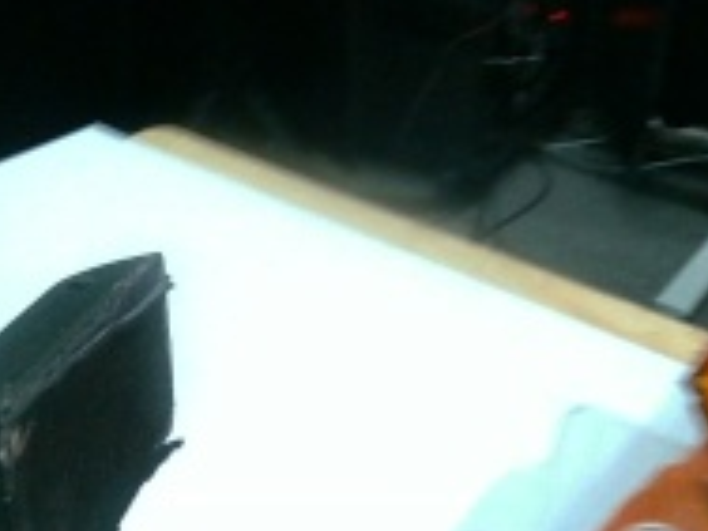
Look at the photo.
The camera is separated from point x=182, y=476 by 0.42 meters.
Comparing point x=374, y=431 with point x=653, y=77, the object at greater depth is point x=653, y=77.
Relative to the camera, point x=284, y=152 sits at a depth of 1.83 meters.
